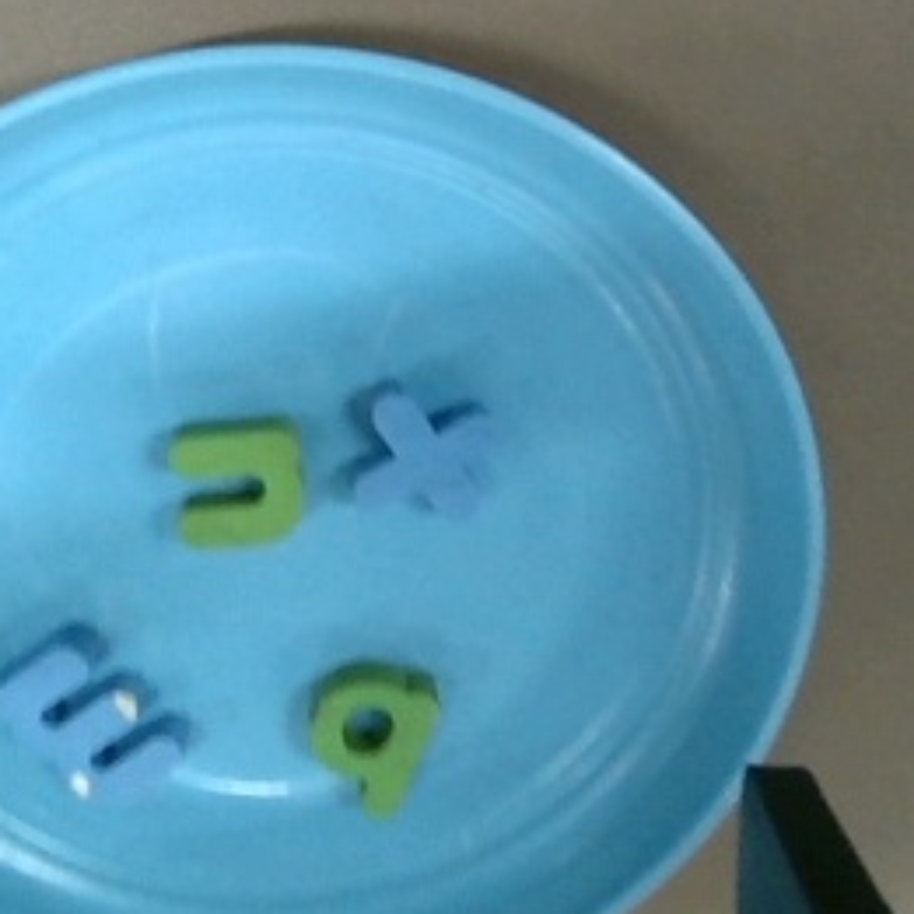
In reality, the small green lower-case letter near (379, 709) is 2.4cm wide.
